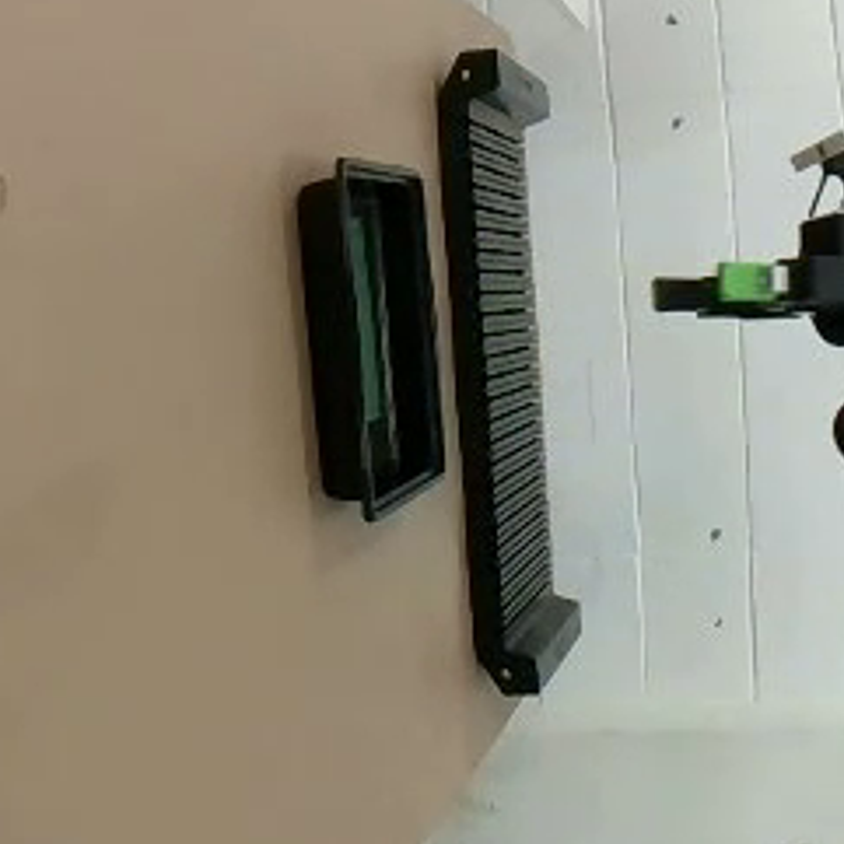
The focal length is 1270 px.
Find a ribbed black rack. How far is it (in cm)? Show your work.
Location: (492, 99)
Edge pixels: (489, 50), (528, 689)
Size in pixels = sqrt((528 - 489)^2 + (689 - 50)^2) = 640 px
Actual size: about 46.8 cm
Depth = focal length * actual size / size in pixels = 1270 * 46.8 / 640 = 92.9 cm
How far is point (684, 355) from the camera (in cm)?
204.9
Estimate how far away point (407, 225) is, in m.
0.735
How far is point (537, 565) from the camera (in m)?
1.026
